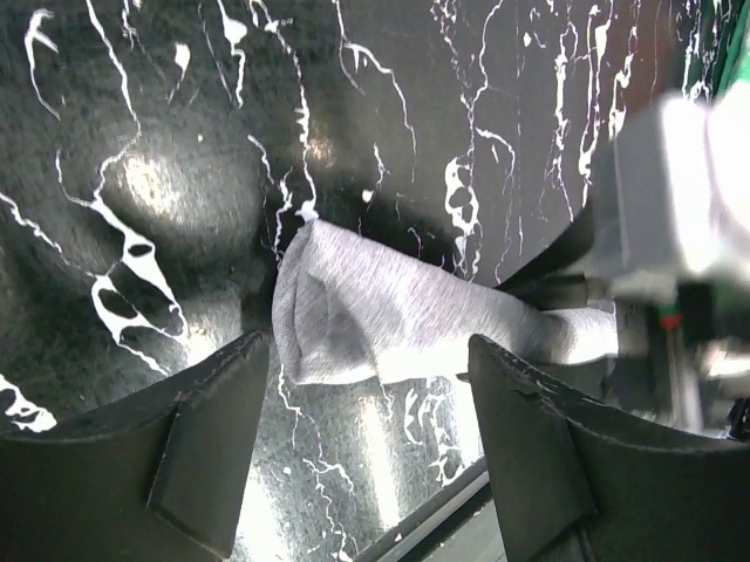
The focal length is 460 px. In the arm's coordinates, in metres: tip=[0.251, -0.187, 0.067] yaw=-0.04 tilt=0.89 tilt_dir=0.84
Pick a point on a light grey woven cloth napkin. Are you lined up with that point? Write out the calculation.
Light grey woven cloth napkin: pixel (363, 310)
Spot straight below the gripper: (311, 316)
Error right in the image ≈ 0.013 m
Error up in the image ≈ 0.004 m
Image right, in the arm's axes = (cos(yaw), sin(yaw)) = (cos(-0.04), sin(-0.04)) = (0.999, -0.040)
Image up, in the arm's axes = (-sin(yaw), cos(yaw)) = (0.040, 0.999)
Move = error right × image right + error up × image up = 0.013 × (0.999, -0.040) + 0.004 × (0.040, 0.999) = (0.013, 0.003) m
Goal = tip + move = (0.251, -0.187) + (0.013, 0.003) = (0.264, -0.184) m
Distance to move = √(0.013² + 0.003²) = 0.013 m
Lined up (within 0.02 m)? 0.013 < 0.02, so yes
